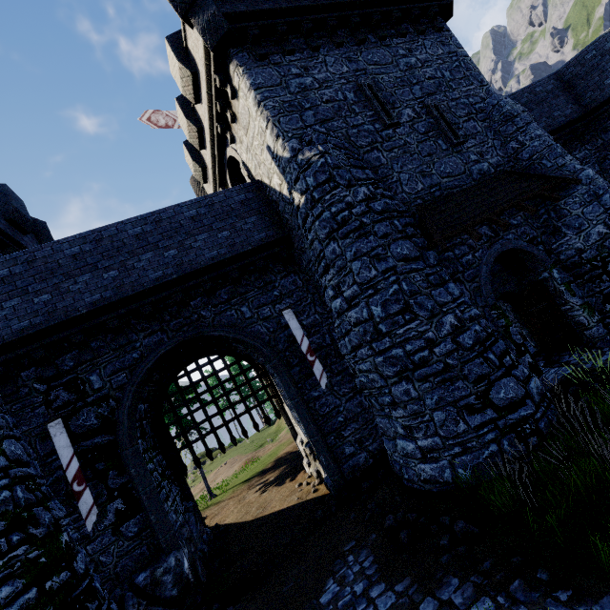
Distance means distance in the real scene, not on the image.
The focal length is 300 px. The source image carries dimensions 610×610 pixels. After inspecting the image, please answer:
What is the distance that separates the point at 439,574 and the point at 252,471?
16.0m

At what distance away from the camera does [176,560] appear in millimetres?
8109

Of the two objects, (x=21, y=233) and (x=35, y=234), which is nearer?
(x=21, y=233)

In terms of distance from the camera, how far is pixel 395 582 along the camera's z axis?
5395 millimetres

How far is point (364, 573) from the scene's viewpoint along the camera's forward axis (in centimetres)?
598

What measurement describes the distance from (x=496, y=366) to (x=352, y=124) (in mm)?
8358

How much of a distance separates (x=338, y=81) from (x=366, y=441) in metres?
12.3

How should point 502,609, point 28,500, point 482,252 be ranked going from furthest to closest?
point 482,252 > point 28,500 > point 502,609

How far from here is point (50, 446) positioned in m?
8.39

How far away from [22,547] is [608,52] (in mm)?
25790

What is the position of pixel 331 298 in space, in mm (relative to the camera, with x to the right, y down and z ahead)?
(779, -184, 9070)

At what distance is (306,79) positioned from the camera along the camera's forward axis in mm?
9969

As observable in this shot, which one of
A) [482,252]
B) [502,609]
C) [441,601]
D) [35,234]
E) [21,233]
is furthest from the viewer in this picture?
[35,234]

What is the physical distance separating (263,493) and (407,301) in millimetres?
11638

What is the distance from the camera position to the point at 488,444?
22.2ft

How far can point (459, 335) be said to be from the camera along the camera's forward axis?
7297mm

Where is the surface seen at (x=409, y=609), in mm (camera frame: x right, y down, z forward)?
(1643, 4793, 4801)

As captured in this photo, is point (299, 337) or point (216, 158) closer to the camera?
point (299, 337)

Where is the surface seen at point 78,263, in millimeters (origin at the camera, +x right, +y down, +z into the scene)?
(-6975, -1278, 9398)

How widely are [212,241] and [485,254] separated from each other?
356 inches

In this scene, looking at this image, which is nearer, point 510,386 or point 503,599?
point 503,599

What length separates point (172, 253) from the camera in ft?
33.4

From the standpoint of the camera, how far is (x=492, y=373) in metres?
7.17
